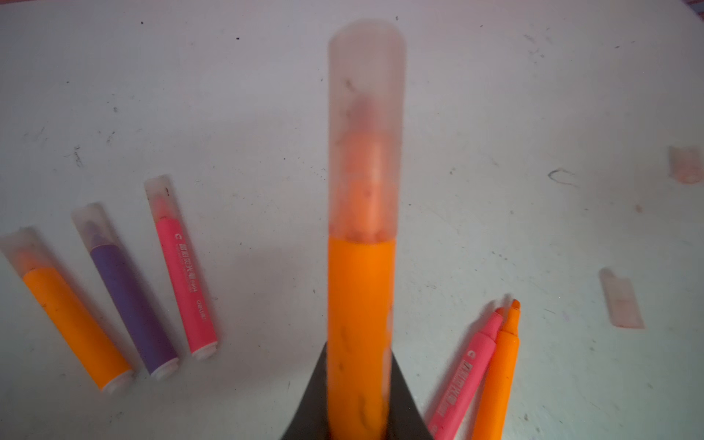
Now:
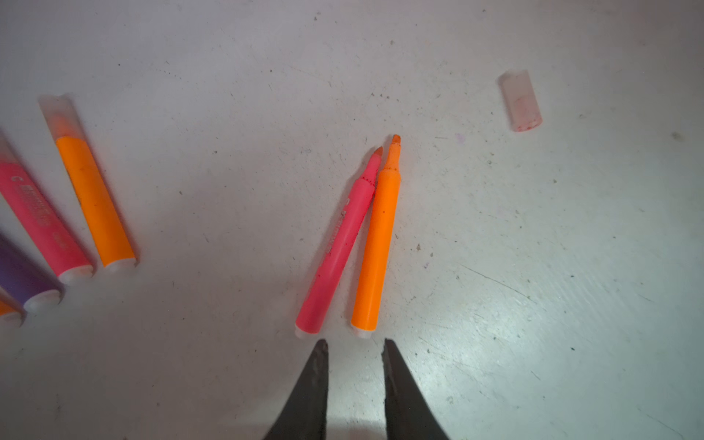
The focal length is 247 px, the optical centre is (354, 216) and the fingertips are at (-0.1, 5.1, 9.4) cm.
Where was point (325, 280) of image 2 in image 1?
[446, 433]
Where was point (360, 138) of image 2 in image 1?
[479, 288]
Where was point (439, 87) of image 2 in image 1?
[549, 264]
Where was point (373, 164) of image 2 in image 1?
[496, 323]
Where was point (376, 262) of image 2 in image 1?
[495, 428]
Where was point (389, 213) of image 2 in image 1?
[510, 379]
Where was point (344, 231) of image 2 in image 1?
[468, 385]
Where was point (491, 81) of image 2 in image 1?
[592, 272]
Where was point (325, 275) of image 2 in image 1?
[447, 428]
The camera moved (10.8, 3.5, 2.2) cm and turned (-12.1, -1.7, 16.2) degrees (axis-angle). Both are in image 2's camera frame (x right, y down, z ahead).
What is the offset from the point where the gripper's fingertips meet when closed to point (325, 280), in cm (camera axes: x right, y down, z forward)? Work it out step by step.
In image 1: (446, 433)
Lens distortion: small
Corrected for the turn = (446, 433) rotated by (12.1, 1.7, -16.2) degrees = (485, 327)
Disparity in x = 485 - 325 = 160 px
Pixels from centre = 485 - 354 = 131 px
Depth = (focal length · move right - pixels from centre · move ahead) / disparity = (247 · 10.8 - 131 · 2.2) / 160 = (2667.6 - 288.2) / 160 = 2379.4 / 160 = 14.9 cm
Right of the camera ≈ -1.8 cm
Down from the camera ≈ 3.6 cm
Offset = (right, down, depth) - fingertips = (-1.8, 3.6, 14.9) - (-0.1, 5.1, 9.4) = (-1.7, -1.5, 5.5) cm
Is that point where the fingertips would close? no
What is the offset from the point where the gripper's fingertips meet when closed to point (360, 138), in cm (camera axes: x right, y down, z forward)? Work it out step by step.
In image 1: (479, 288)
Lens distortion: small
Corrected for the turn = (479, 288) rotated by (12.1, 1.7, -16.2) degrees = (493, 197)
Disparity in x = 493 - 360 = 133 px
Pixels from centre = 493 - 354 = 139 px
Depth = (focal length · move right - pixels from centre · move ahead) / disparity = (247 · 10.8 - 139 · 2.2) / 133 = (2667.6 - 305.8) / 133 = 2361.8 / 133 = 17.8 cm
Right of the camera ≈ 0.4 cm
Down from the camera ≈ -5.2 cm
Offset = (right, down, depth) - fingertips = (0.4, -5.2, 17.8) - (-0.1, 5.1, 9.4) = (0.5, -10.3, 8.4) cm
Is that point where the fingertips would close? no
